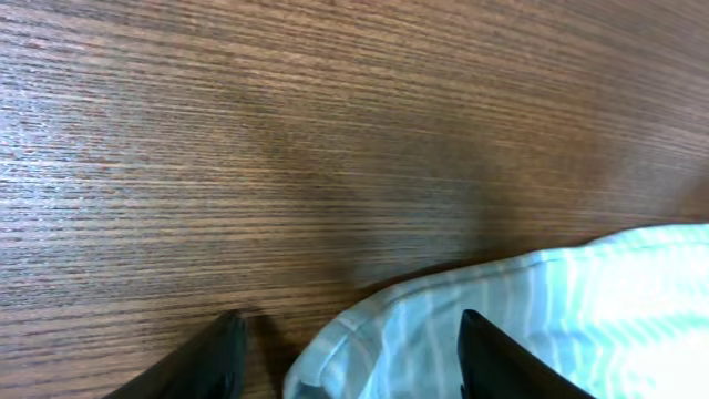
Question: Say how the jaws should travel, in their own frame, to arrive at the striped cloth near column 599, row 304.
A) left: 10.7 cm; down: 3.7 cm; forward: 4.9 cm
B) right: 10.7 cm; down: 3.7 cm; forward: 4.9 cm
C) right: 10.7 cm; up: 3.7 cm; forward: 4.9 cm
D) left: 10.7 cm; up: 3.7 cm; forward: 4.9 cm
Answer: B)

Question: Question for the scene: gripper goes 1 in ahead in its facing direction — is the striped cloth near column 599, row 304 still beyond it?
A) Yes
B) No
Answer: A)

